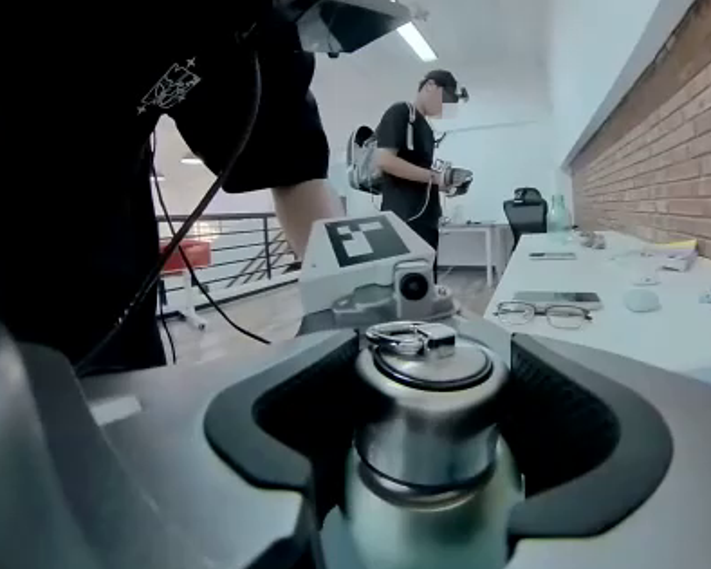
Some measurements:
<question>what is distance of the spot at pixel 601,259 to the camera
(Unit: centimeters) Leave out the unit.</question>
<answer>52.9</answer>
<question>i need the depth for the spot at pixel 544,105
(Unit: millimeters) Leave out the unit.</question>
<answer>2447</answer>
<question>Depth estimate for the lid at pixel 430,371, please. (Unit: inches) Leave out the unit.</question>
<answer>3.2</answer>
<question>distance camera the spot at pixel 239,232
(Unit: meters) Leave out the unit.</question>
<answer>3.396</answer>
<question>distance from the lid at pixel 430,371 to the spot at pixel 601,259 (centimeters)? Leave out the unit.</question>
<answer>75.2</answer>
